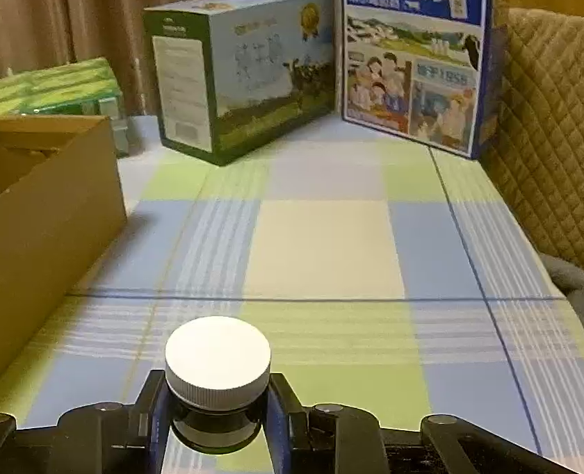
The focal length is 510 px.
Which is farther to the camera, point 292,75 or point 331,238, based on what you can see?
point 292,75

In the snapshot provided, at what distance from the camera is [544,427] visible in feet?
1.086

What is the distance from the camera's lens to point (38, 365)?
377 mm

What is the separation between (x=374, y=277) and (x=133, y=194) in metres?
0.315

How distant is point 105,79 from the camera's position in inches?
27.97

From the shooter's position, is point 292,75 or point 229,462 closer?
point 229,462

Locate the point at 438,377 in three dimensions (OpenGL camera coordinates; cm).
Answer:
(11.4, -10.5, -37.8)

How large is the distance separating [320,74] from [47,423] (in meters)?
0.631

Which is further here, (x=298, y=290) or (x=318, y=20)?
(x=318, y=20)

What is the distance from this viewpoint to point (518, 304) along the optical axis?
0.448 meters

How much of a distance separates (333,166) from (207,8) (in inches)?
10.10

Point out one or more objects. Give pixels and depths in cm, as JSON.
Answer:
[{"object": "white ribbed screw cap", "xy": [218, 371], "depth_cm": 12.3}, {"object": "tabletop", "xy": [322, 260], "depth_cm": 50.3}]

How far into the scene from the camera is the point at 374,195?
24.07 inches

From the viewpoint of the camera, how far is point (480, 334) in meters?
0.416

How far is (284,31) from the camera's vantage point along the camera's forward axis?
2.217 ft

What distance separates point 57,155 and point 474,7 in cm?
51.7

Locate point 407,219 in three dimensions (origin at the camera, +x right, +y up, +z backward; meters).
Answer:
(0.128, 0.019, -0.568)

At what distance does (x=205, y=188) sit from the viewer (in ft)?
2.049
